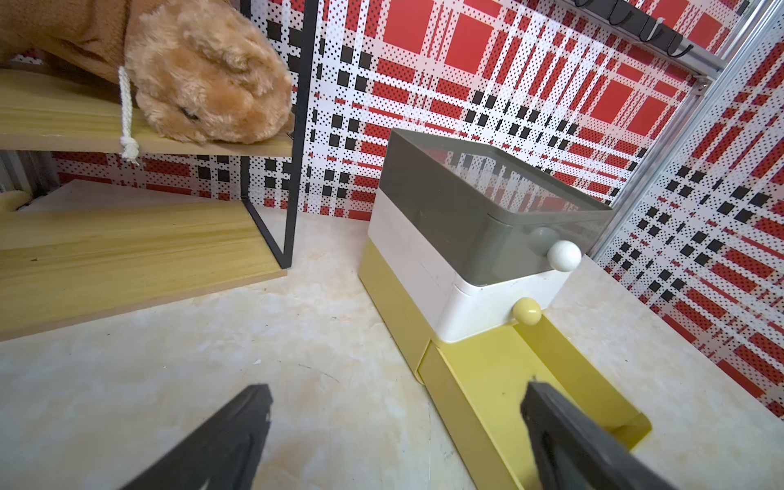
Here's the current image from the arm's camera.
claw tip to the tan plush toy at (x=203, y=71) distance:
0.245 m
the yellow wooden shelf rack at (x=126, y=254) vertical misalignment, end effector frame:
0.076 m down
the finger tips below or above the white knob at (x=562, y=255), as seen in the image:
below
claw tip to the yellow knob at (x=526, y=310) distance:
0.243 m
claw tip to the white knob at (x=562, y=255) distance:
0.227 m
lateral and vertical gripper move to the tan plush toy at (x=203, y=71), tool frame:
0.142 m left, 0.102 m up
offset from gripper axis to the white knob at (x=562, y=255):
0.155 m right, 0.038 m down
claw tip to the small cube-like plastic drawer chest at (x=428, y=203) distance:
0.204 m
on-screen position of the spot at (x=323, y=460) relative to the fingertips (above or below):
below
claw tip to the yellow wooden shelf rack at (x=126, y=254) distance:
0.410 m
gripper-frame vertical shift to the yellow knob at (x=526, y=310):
0.106 m down
